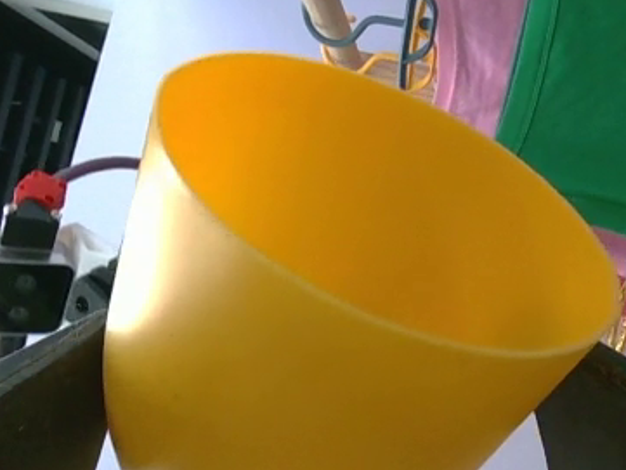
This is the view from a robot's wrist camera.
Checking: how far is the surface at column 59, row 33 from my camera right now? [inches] 100.8
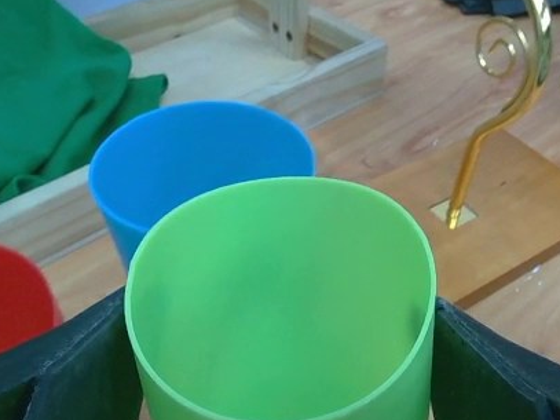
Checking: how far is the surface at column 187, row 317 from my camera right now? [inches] 6.2
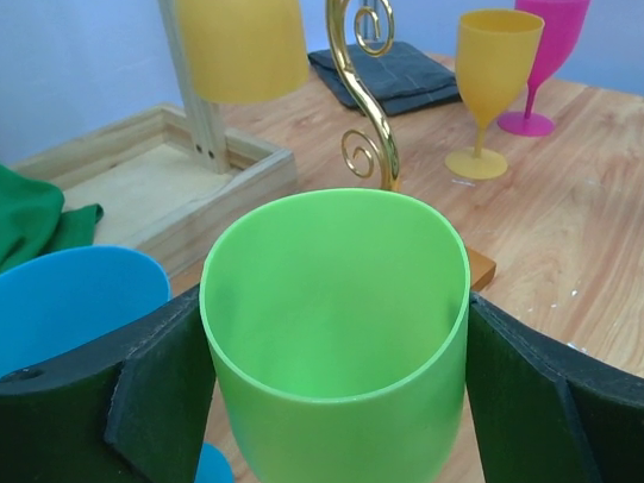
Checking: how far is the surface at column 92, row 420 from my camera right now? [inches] 2.8
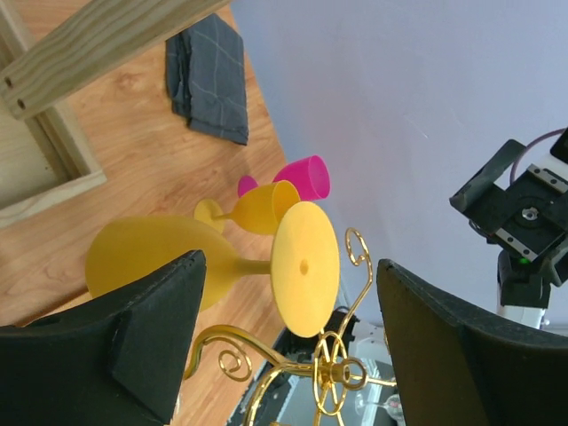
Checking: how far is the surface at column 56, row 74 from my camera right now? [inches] 12.7
